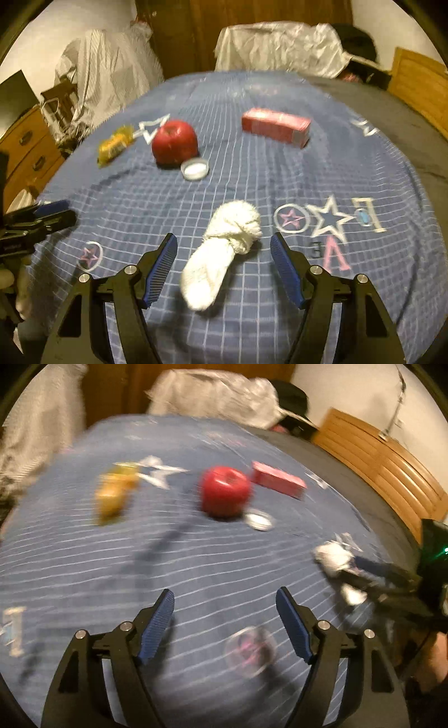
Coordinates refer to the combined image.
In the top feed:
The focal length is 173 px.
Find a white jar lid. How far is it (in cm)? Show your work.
Pixel: (195, 169)
Edge pixels: (181, 173), (208, 165)
Size in the image = √((208 − 181)² + (173 − 165)²) = 28 px
True size ≈ 3.8 cm
Distance from the camera = focal length × true size / size in the image = 173 × 3.8 / 28 = 23.5 cm
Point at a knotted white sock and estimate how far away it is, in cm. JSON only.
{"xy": [221, 252], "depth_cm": 11.6}
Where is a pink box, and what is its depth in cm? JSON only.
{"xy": [277, 129], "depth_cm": 25.7}
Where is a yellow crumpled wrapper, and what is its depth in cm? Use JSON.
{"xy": [112, 145], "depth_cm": 29.7}
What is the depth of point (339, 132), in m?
0.28
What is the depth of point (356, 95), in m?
0.52
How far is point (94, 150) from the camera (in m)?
0.35
